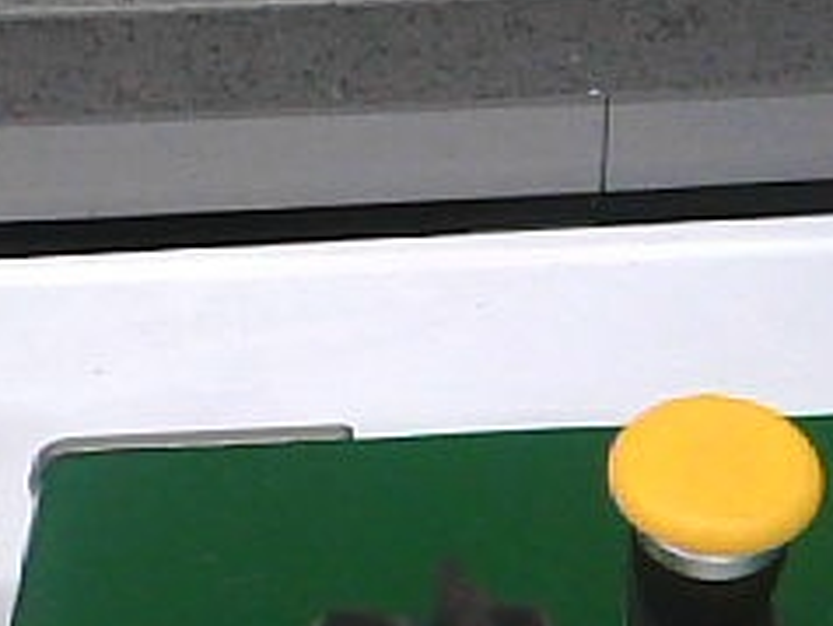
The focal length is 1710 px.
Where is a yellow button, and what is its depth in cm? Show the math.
Pixel: (712, 473)
Opposite edges: (610, 475), (824, 475)
Apparent size = 824 - 610 = 214 px
True size ≈ 3.9 cm
Depth = focal length × true size / apparent size = 1710 × 3.9 / 214 = 31.2 cm
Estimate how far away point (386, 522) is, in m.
0.405
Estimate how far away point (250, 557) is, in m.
0.400
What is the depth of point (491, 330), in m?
0.562
